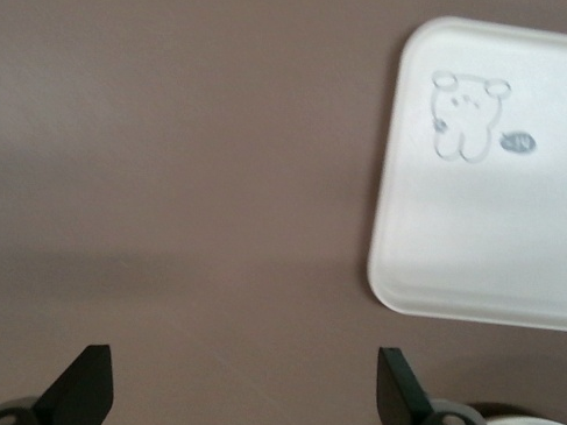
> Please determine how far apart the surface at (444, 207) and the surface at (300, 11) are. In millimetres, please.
182
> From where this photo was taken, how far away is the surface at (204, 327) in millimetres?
356
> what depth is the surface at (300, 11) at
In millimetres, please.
324
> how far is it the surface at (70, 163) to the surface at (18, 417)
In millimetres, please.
258
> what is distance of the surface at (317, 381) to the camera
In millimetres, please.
369
